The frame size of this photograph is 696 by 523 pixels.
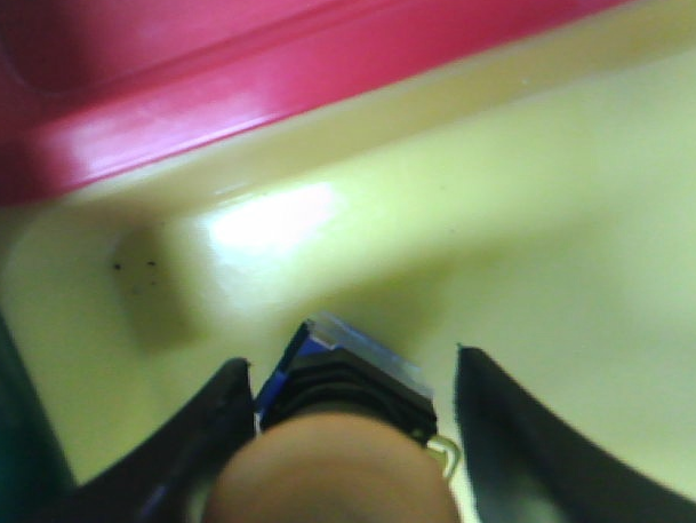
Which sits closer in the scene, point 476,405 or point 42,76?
point 476,405

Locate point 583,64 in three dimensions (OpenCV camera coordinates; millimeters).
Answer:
(54, -46, 130)

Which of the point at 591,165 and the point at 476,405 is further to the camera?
the point at 591,165

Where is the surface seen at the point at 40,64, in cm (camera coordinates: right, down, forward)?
(-7.6, -4.9, 13.9)

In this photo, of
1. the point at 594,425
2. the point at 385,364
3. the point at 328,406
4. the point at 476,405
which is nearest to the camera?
the point at 476,405

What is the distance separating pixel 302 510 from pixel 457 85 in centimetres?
8.6

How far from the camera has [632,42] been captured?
126 millimetres

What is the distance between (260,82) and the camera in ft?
0.365

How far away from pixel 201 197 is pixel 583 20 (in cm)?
9.4

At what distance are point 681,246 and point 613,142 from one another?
0.033 metres

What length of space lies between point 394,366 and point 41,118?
0.100 m

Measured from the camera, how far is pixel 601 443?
15.9 cm

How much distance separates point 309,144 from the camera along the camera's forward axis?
5.13 inches

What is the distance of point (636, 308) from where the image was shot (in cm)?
15.0

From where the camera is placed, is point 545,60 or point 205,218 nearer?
point 545,60

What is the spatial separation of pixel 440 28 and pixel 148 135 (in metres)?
0.062

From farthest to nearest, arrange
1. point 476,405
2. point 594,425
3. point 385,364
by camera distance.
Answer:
1. point 594,425
2. point 385,364
3. point 476,405

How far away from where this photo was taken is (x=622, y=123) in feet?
0.458

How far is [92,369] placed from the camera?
5.33 inches

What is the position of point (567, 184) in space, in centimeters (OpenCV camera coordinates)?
(5.6, -2.0, 14.4)

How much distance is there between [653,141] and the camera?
140 millimetres

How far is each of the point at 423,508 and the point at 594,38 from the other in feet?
0.315

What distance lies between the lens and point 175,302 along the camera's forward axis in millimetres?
155
